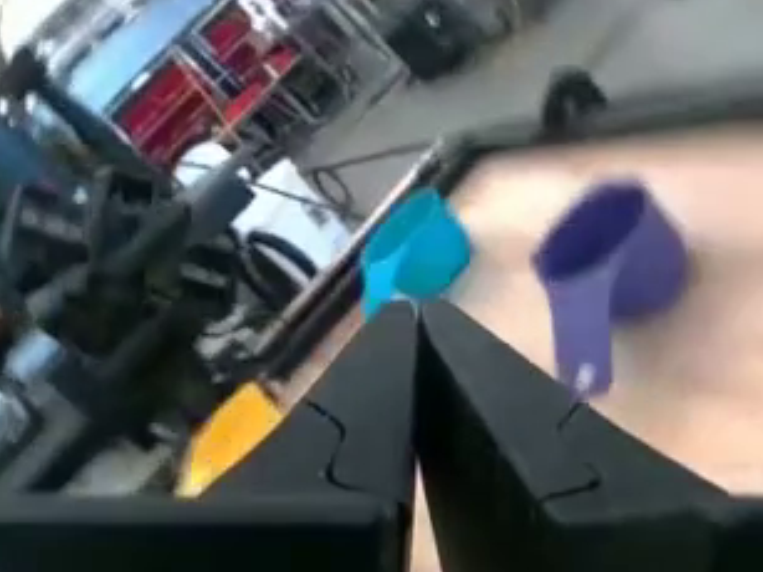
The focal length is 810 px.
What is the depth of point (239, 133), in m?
4.511
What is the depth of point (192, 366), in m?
0.765
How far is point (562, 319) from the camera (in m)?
0.403
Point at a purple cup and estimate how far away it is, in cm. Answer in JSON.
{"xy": [620, 269], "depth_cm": 40.0}
